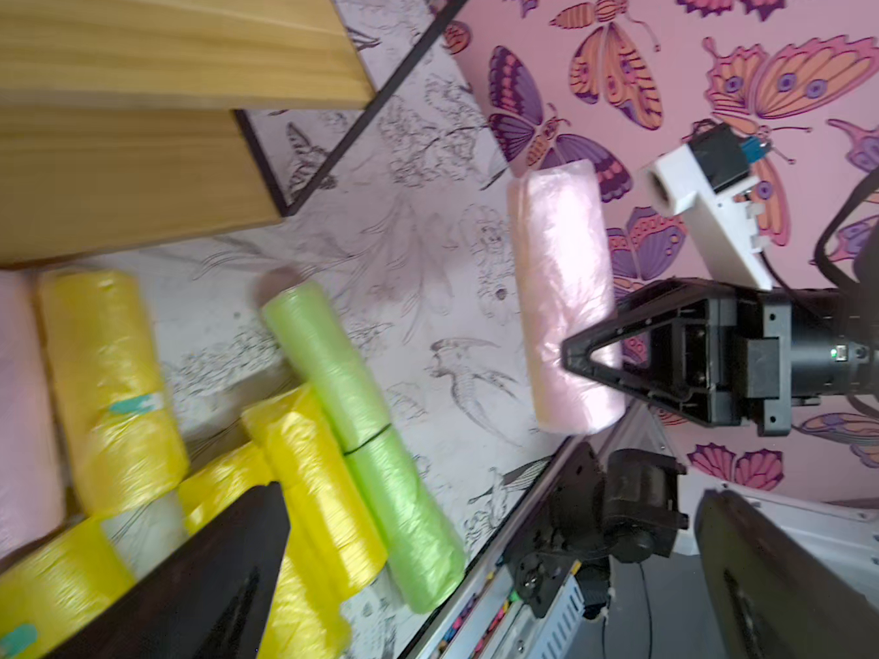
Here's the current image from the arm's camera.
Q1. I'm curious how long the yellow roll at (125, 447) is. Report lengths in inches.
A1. 5.3 in.

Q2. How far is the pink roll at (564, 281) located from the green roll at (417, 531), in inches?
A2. 9.9 in.

